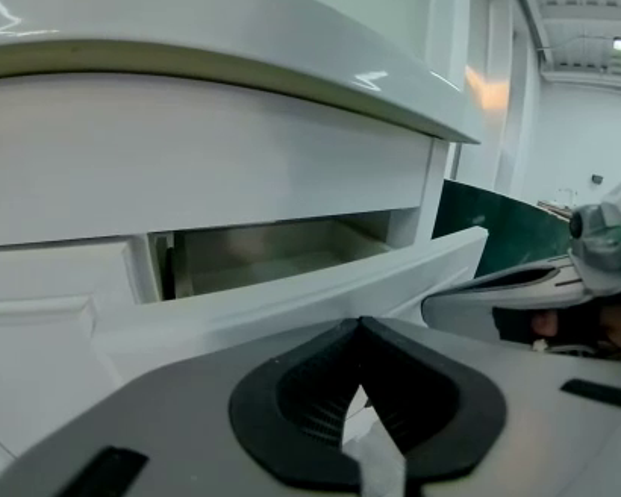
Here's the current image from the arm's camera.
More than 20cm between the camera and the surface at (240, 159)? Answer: No.
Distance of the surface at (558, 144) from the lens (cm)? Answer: About 185.6cm.
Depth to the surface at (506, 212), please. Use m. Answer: About 0.309m.
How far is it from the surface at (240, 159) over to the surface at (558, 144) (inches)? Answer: About 164.9in.
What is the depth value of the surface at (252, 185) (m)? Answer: About 0.145m.
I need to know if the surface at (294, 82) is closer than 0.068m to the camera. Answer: No.
